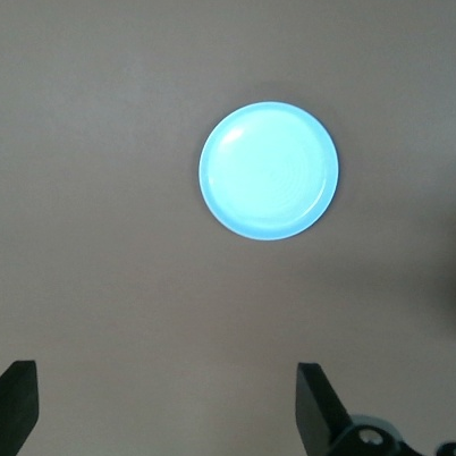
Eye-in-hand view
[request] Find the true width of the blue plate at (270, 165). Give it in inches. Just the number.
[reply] 7.2
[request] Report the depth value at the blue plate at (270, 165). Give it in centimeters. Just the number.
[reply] 60.4
